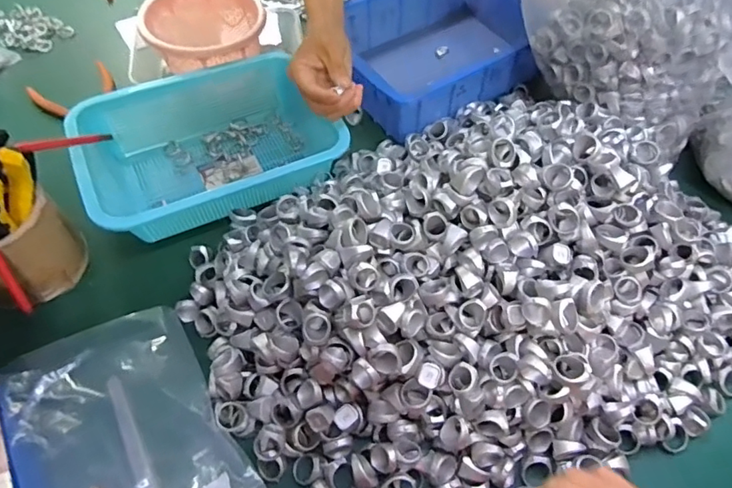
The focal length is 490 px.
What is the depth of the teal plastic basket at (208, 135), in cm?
55.8
